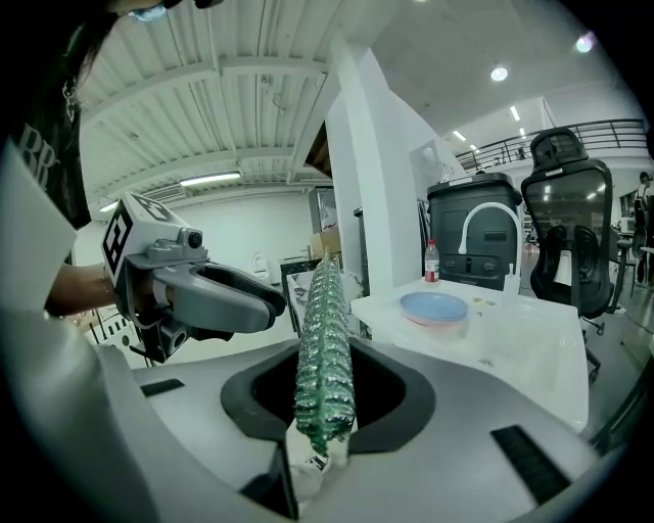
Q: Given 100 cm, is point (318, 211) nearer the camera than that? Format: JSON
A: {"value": false}
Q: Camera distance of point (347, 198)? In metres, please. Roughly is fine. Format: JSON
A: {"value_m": 1.66}
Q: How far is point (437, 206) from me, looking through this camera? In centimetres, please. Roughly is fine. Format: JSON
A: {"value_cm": 83}
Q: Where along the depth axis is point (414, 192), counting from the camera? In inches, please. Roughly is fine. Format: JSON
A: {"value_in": 30}
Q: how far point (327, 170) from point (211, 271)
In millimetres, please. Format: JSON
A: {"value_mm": 3473}
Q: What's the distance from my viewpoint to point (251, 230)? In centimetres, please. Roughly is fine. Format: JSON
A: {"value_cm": 385}
